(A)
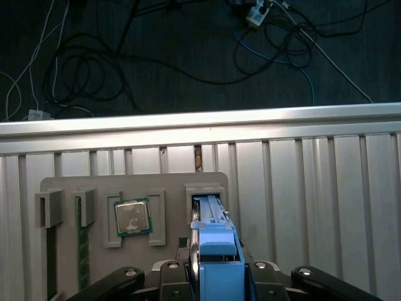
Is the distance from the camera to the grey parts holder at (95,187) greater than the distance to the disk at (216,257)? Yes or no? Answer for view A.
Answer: yes
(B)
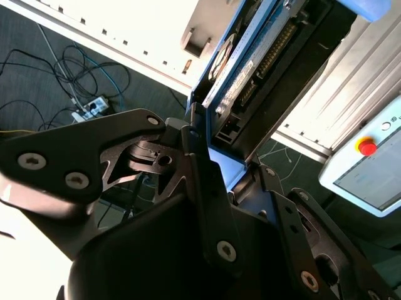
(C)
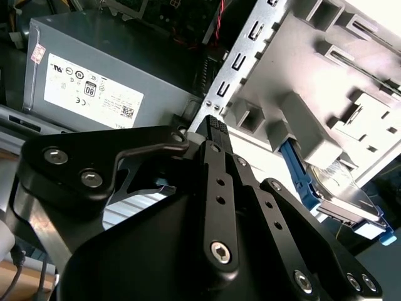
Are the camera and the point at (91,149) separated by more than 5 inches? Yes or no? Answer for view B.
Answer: no
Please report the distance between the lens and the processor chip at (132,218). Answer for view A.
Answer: 10.3 inches
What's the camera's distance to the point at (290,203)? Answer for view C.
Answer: 4.2 inches
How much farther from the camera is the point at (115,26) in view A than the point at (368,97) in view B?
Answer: 25.0 inches
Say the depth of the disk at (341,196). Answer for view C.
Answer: 10.9 inches
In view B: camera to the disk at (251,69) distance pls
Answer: 4.8 inches
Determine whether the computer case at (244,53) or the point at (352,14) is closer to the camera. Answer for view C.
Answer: the computer case at (244,53)
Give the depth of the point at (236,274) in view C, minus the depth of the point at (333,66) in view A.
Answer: -43.5 inches
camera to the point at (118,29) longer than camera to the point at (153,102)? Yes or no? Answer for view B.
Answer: no
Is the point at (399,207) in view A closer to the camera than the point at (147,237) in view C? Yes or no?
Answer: no
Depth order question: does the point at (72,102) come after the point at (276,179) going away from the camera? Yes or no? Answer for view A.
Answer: yes
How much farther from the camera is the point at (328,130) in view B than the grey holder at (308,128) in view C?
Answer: 9.9 inches
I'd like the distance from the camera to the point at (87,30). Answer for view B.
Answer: 17.4 inches
